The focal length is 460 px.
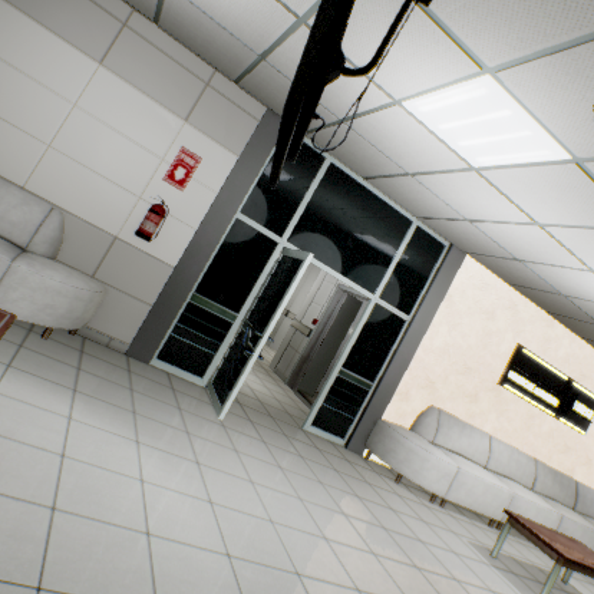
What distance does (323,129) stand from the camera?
16.5 ft

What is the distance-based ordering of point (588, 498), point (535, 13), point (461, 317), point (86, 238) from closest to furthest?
point (535, 13) → point (86, 238) → point (461, 317) → point (588, 498)

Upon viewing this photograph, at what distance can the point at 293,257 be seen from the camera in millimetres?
5349

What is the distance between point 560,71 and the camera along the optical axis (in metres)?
2.47

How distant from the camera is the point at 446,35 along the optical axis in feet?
8.69

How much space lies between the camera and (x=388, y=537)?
14.2ft

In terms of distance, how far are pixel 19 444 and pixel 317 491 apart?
2.70m

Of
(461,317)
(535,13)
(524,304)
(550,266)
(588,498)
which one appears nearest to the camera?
(535,13)

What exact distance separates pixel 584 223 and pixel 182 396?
166 inches

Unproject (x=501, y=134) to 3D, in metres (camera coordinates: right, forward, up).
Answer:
(1.54, 3.35, 1.24)

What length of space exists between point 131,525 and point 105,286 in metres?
3.11

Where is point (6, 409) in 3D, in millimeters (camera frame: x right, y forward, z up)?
(-1792, 2907, -678)

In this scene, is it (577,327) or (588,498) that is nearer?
(577,327)

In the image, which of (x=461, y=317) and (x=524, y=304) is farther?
(x=524, y=304)

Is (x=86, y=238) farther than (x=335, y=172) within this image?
No

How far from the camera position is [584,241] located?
437 centimetres

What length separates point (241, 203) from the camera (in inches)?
213

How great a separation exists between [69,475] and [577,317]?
6997 mm

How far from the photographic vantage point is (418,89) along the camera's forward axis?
3.35 metres

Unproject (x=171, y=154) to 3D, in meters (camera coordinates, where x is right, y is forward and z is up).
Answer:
(-1.40, 5.02, 1.62)

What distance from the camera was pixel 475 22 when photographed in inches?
96.0

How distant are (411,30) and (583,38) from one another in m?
0.99

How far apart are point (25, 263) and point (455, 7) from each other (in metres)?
3.82
